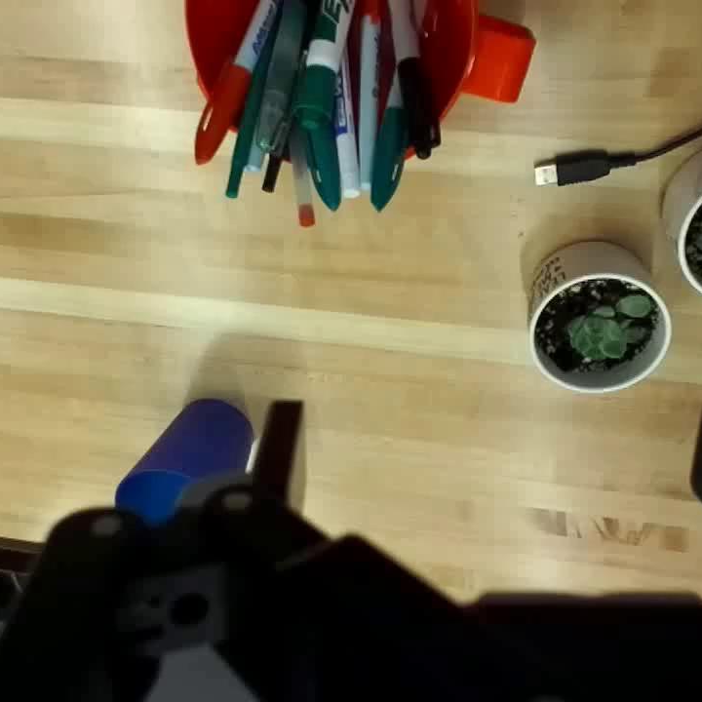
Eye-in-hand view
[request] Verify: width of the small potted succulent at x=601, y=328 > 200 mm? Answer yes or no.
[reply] No
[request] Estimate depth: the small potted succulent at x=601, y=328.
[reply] 425 mm
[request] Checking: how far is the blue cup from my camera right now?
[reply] 498 mm
